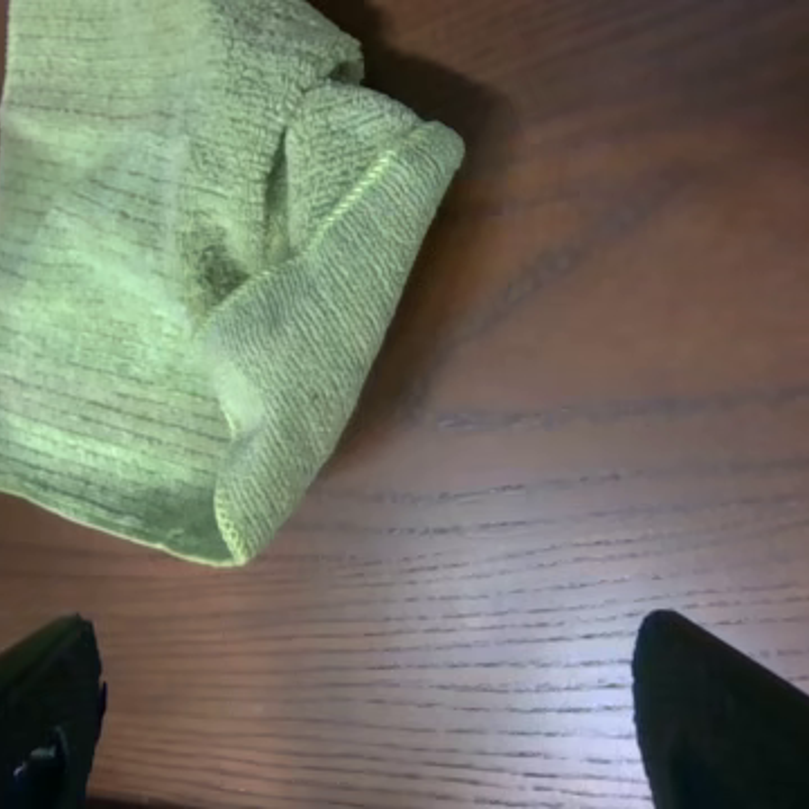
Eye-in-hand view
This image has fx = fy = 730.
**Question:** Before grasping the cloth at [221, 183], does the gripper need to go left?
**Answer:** yes

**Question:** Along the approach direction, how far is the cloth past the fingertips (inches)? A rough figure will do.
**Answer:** 6 inches

